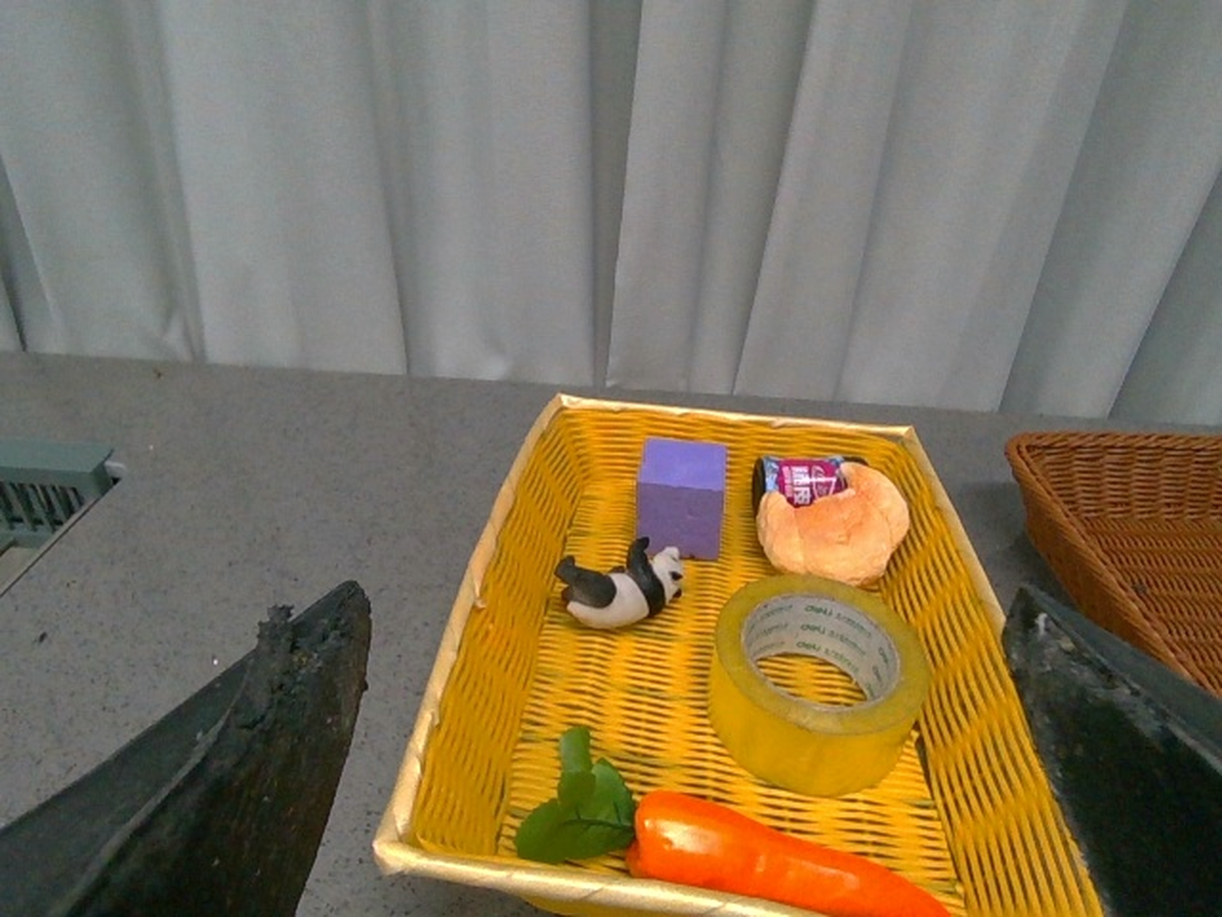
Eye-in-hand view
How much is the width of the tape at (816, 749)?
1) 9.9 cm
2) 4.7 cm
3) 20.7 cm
1
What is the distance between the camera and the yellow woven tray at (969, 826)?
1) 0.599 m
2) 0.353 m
2
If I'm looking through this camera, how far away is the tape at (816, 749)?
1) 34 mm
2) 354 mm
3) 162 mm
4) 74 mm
2
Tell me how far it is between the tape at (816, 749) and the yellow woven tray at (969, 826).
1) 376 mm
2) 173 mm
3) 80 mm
3
